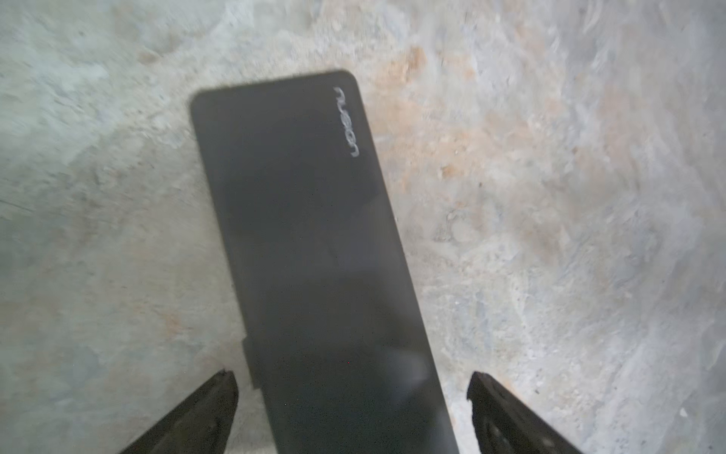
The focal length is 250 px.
gap fingertips the black case at [338, 352] (cm): 1.8
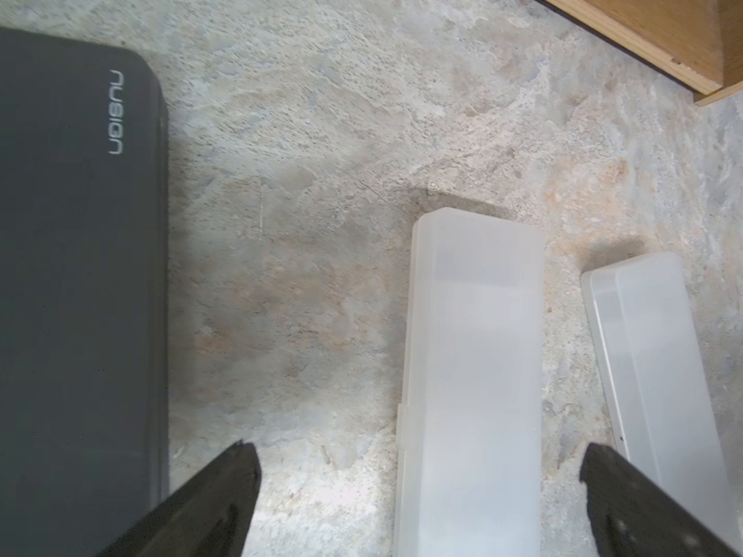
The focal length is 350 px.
gap fingertips the black case at [49, 193] (cm): 13.2
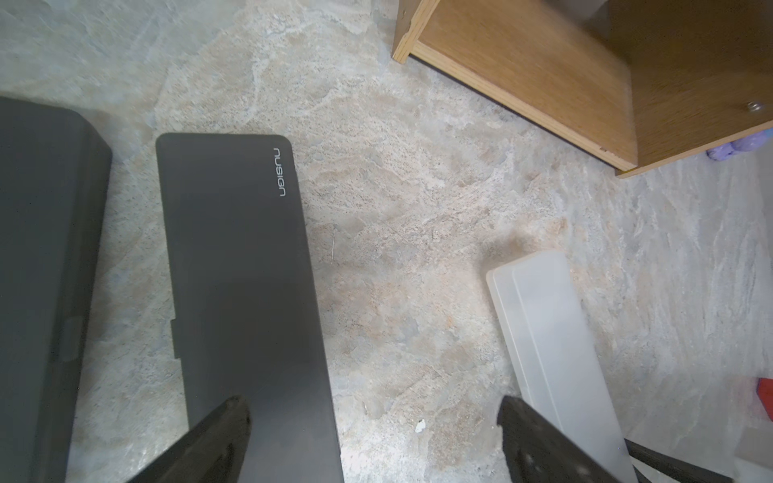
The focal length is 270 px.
gap fingertips the black case at [245, 326] (cm): 8.1
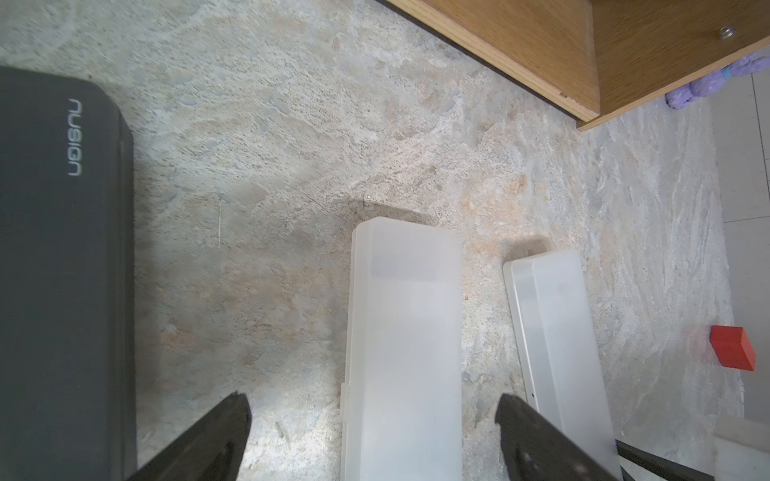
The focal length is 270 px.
gap fingertips the black case at [68, 411] (cm): 10.3
